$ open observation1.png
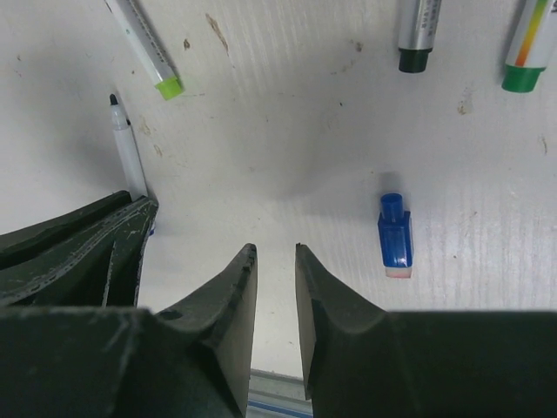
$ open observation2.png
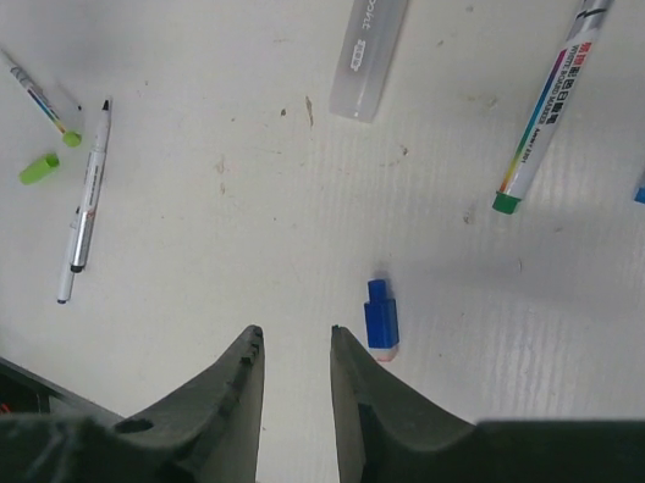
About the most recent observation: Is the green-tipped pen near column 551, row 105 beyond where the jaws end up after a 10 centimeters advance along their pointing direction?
No.
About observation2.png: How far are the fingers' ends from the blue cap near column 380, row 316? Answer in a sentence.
Measured from the fingertips, the blue cap near column 380, row 316 is 9.1 centimeters away.
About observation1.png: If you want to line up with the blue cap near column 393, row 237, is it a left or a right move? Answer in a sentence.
The lateral correction needed for the blue cap near column 393, row 237 is to the right.
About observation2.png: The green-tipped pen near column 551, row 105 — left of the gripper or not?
No.
